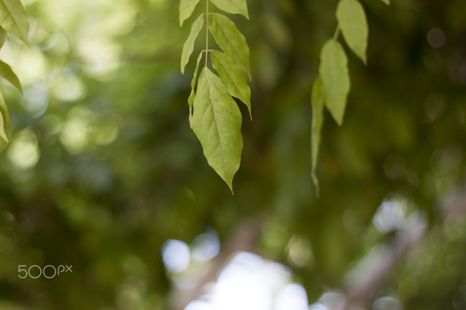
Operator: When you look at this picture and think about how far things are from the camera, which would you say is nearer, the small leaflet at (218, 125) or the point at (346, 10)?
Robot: The small leaflet at (218, 125).
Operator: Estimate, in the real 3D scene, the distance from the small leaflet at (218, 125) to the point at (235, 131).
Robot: Approx. 0.009 metres.
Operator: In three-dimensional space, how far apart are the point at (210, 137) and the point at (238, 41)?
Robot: Approx. 0.053 metres.
